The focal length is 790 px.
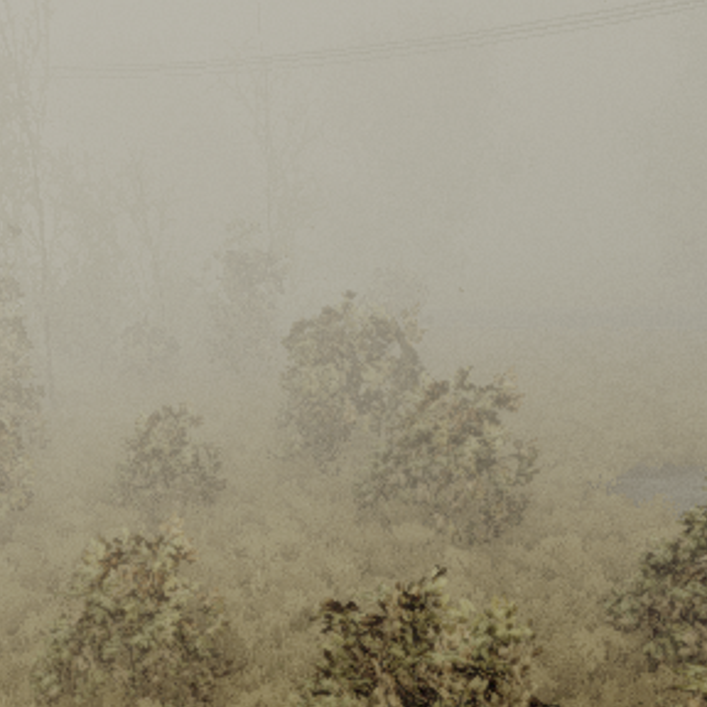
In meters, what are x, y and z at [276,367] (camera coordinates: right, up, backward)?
(-2.77, -0.54, -27.03)

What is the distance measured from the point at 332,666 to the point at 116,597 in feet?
8.75

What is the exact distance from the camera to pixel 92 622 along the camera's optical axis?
8.26m

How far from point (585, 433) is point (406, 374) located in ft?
15.0

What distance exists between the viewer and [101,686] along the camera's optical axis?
7.97 metres

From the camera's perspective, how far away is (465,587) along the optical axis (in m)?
11.0

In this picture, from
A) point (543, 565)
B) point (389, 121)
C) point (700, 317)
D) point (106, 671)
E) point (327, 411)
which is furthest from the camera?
point (389, 121)

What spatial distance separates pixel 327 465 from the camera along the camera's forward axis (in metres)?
16.7

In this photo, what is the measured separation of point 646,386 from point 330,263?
33883 millimetres

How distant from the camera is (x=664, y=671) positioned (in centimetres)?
954

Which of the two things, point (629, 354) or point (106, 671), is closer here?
point (106, 671)

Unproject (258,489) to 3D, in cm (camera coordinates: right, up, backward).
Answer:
(-191, -272, -1526)

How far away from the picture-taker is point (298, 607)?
1065cm

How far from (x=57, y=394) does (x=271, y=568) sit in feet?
47.2

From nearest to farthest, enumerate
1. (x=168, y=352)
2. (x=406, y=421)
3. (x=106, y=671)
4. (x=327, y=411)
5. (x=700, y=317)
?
(x=106, y=671)
(x=406, y=421)
(x=327, y=411)
(x=168, y=352)
(x=700, y=317)

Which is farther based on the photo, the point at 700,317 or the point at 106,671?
the point at 700,317

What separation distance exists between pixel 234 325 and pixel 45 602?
16.0 meters

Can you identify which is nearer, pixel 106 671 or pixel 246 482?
pixel 106 671

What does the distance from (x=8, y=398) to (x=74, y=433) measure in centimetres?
276

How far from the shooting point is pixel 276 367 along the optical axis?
27.0 meters
